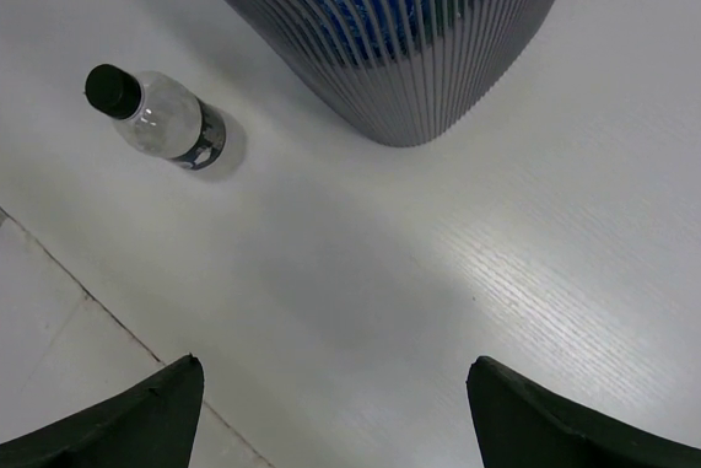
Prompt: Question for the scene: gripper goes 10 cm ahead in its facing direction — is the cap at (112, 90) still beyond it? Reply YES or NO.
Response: YES.

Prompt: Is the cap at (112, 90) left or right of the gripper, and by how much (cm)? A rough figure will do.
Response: 14 cm to the left.

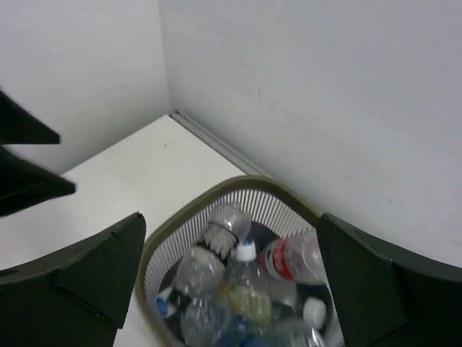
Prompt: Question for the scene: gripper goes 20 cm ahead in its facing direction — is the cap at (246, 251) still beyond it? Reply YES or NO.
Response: NO.

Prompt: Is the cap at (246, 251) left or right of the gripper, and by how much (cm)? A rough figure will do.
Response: 2 cm to the right.

